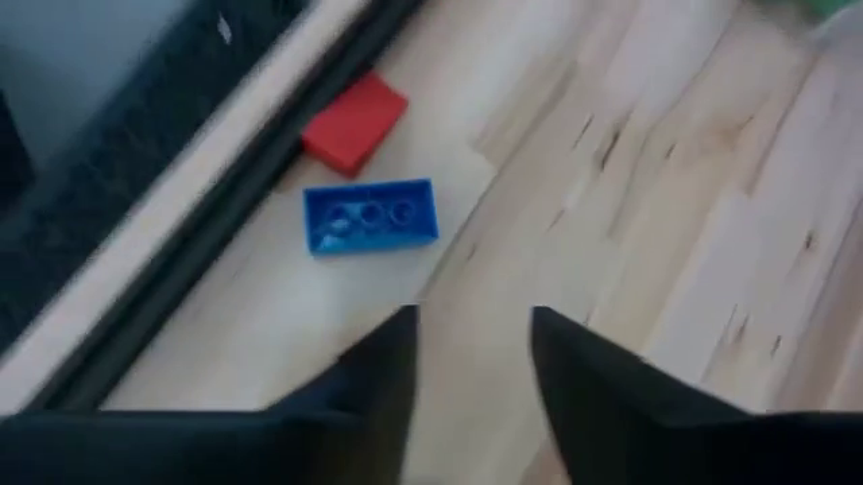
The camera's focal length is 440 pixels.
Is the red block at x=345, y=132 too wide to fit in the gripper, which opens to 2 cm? Yes
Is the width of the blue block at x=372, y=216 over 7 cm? No
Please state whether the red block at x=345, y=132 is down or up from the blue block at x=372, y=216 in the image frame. Up
